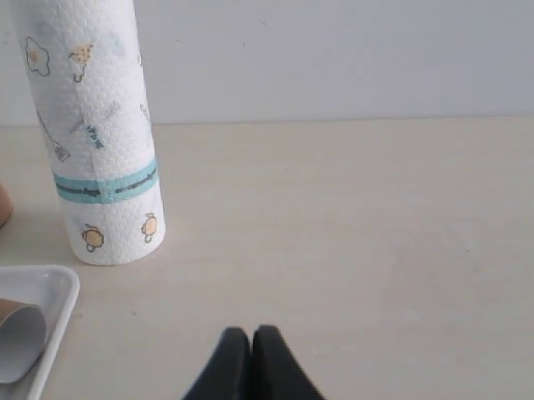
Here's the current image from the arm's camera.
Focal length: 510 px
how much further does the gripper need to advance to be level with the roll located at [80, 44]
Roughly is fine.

around 10 in

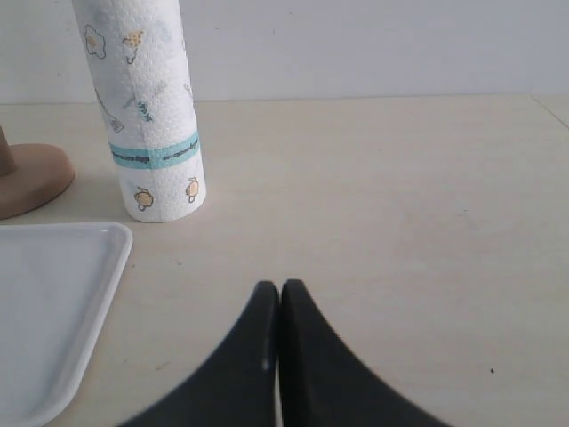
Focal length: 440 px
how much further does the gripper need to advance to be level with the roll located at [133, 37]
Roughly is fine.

around 10 in

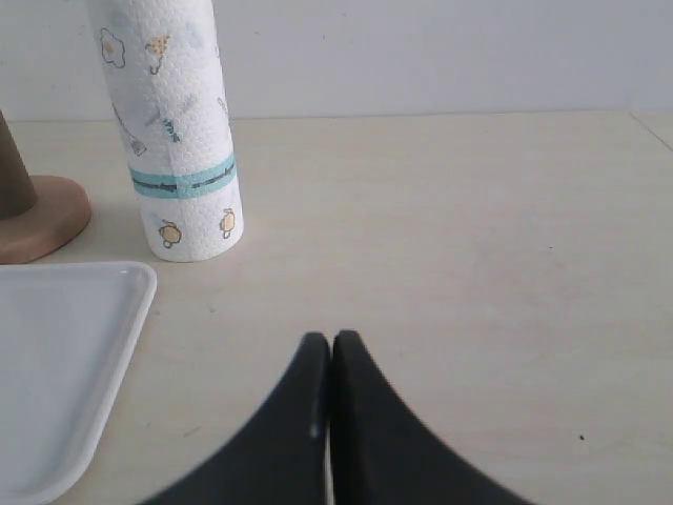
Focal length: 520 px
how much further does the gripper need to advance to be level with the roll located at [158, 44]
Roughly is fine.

around 10 in

